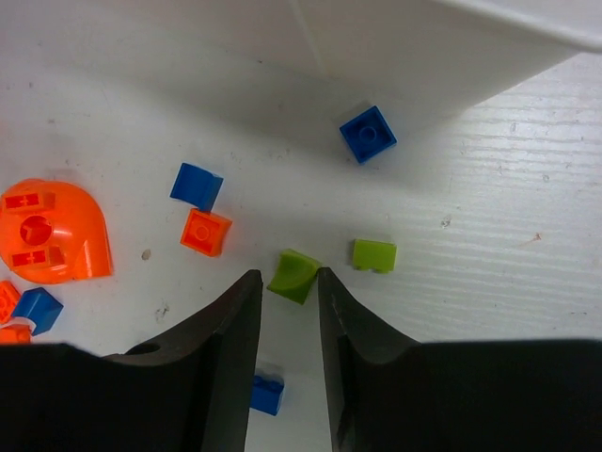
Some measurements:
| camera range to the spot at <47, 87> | 17.2 centimetres |
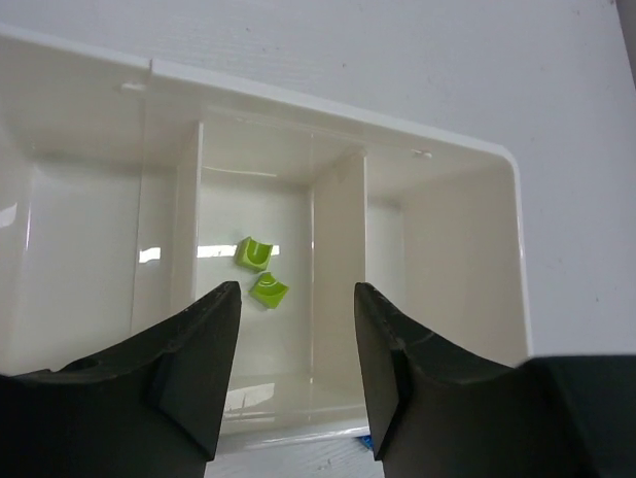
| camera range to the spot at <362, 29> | 32.1 centimetres |
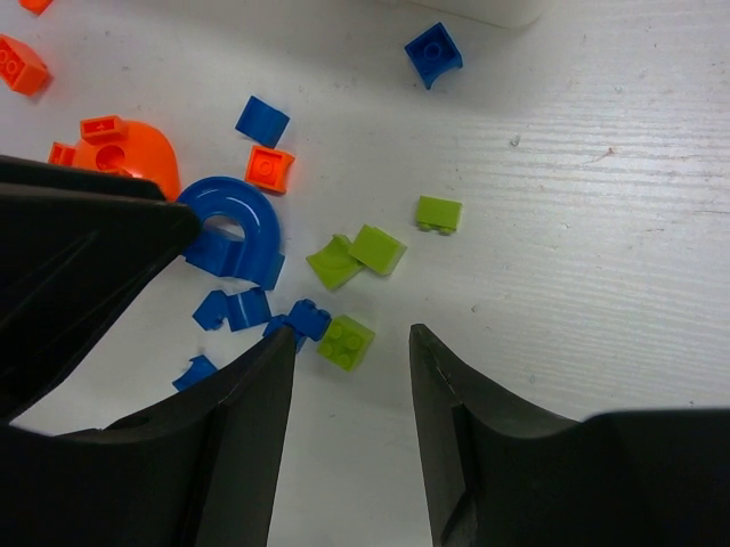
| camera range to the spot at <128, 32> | 21.1 centimetres |
